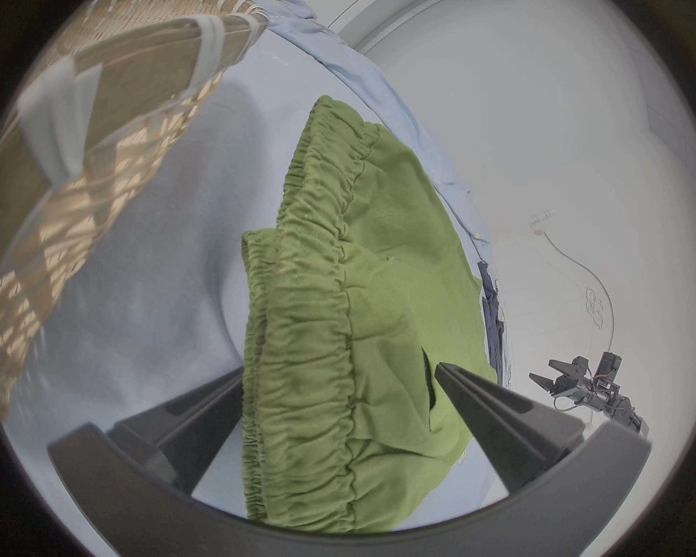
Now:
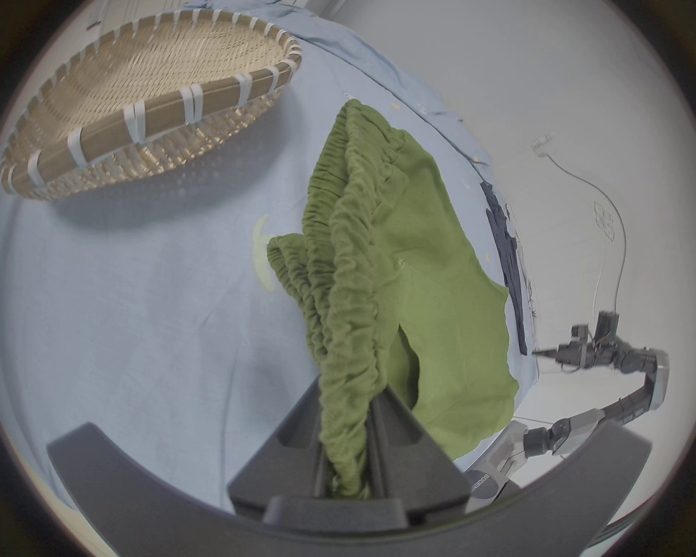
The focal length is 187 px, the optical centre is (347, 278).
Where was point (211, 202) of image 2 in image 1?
moved
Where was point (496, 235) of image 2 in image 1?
[489, 329]
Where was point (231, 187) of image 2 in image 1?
moved
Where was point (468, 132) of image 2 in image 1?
[475, 206]
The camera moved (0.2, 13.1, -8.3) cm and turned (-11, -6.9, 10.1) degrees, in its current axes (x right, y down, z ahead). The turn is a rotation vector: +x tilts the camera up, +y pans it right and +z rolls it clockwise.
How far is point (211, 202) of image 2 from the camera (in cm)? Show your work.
Same point in image 1: it moved, so can't triangulate
Depth by eye ≈ 10.9 cm
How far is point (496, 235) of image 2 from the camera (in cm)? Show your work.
Same point in image 1: (489, 329)
Lens distortion: too large to triangulate
Depth by eye ≈ 52.7 cm
